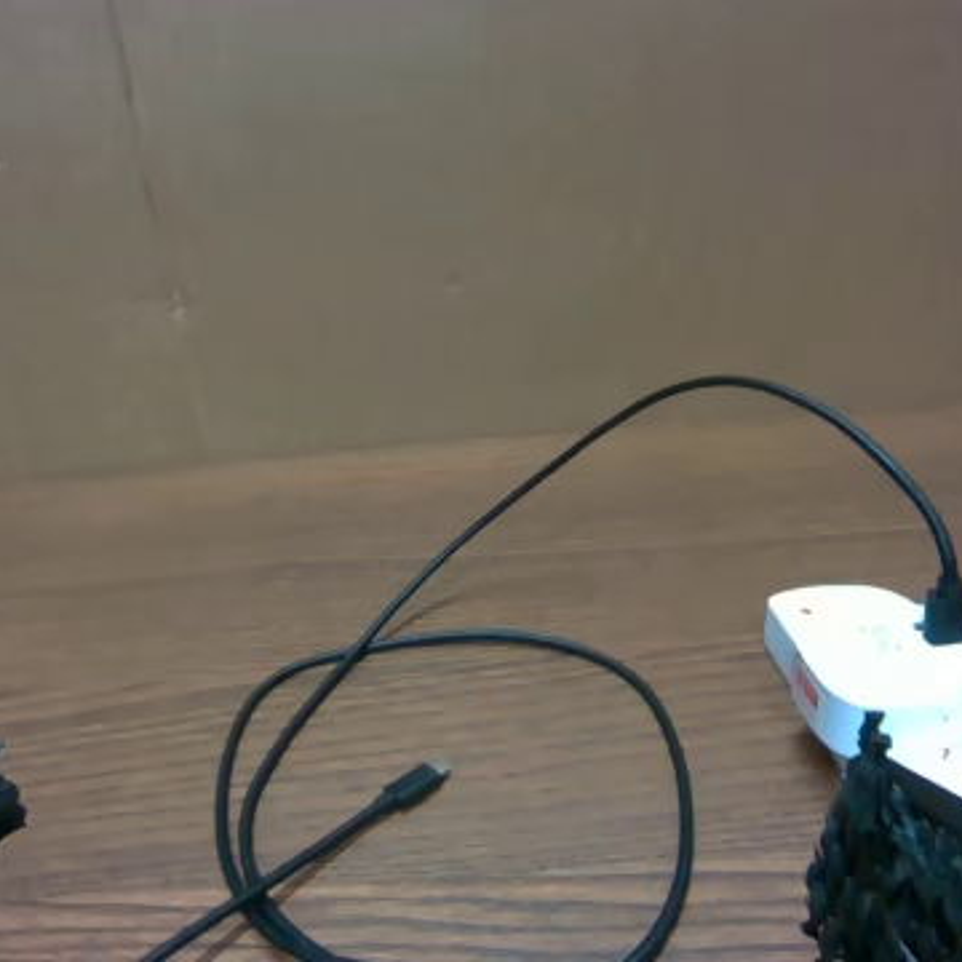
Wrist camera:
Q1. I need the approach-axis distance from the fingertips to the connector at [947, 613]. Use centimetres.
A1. 17.5

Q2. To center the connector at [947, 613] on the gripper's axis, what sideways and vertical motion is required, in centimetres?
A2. right: 17.9, then down: 9.1

